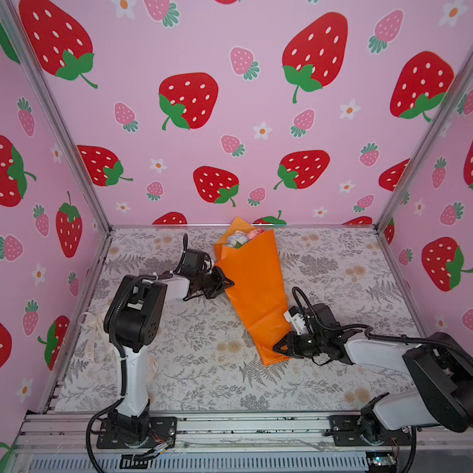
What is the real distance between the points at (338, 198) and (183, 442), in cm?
100.8
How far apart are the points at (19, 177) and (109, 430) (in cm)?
71.8
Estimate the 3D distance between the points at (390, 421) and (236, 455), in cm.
37.5
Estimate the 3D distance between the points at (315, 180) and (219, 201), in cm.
38.7
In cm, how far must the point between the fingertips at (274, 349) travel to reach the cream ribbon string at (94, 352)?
54.3
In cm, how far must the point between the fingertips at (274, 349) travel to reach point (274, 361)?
3.5
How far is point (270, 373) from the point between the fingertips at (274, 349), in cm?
6.9
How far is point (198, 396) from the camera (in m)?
0.816
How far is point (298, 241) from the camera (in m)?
1.194
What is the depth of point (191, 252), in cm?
85.2
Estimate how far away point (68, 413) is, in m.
0.799
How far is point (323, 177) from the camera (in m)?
1.102
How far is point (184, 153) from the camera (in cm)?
102.5
